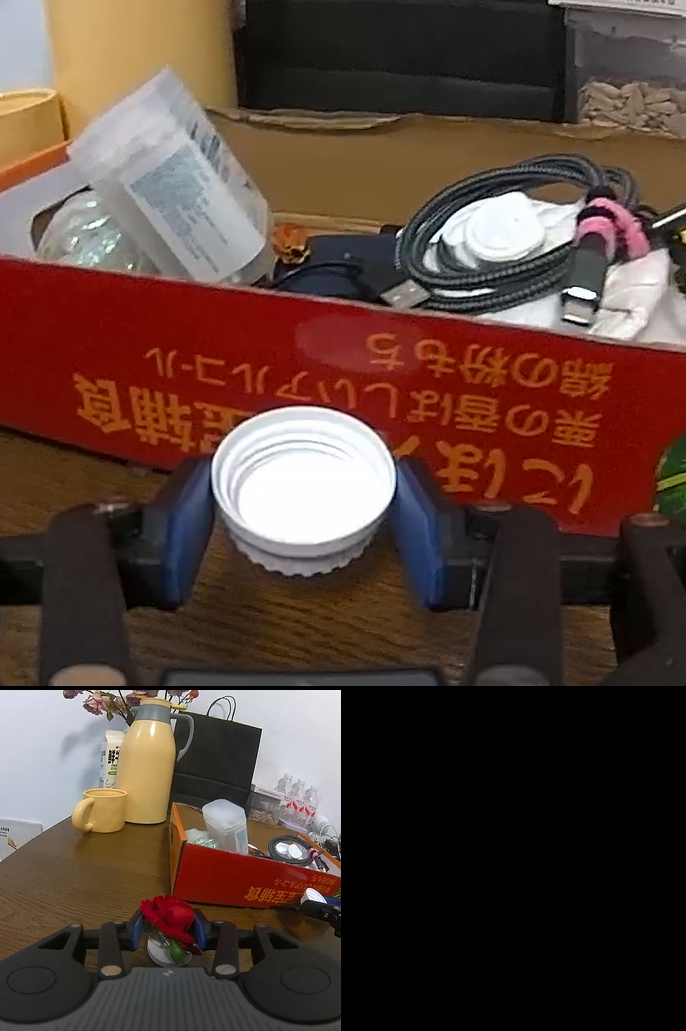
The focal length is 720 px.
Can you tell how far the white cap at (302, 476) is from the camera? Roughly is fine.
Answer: 0.14 metres
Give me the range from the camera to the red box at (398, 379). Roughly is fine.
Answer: 0.18 metres
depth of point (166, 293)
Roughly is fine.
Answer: 0.18 metres
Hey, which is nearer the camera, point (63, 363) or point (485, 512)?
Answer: point (485, 512)
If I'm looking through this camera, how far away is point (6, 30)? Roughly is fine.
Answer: 0.79 metres
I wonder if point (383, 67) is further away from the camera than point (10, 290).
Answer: yes
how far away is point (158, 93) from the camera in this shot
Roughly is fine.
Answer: 0.26 metres
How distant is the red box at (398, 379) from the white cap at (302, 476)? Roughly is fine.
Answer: 0.04 metres
